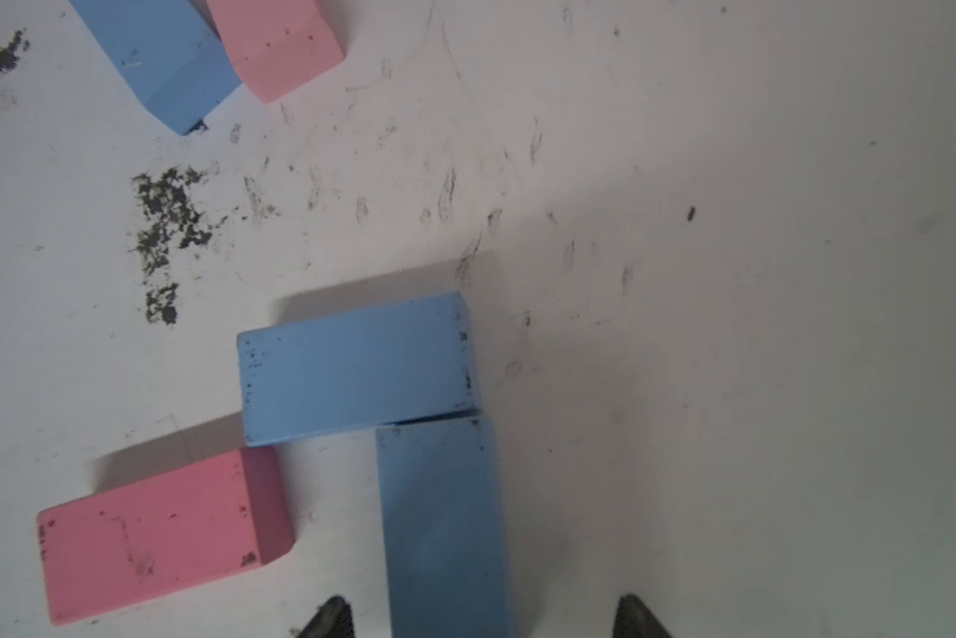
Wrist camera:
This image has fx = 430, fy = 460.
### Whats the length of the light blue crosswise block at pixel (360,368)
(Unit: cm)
It's about 6.1 centimetres long.

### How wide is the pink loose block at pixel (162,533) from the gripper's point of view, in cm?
Something like 2.8 centimetres.

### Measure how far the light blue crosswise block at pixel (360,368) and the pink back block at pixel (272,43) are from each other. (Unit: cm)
That's roughly 9.1 centimetres.

